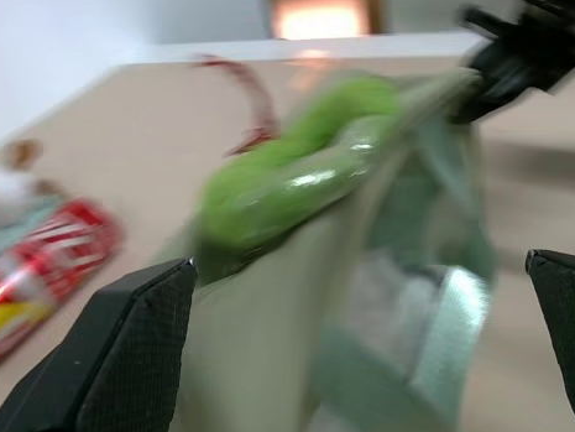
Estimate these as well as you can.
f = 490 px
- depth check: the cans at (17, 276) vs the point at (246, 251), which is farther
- the cans at (17, 276)
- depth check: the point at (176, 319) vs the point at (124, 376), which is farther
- the point at (176, 319)
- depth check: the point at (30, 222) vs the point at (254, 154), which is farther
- the point at (30, 222)
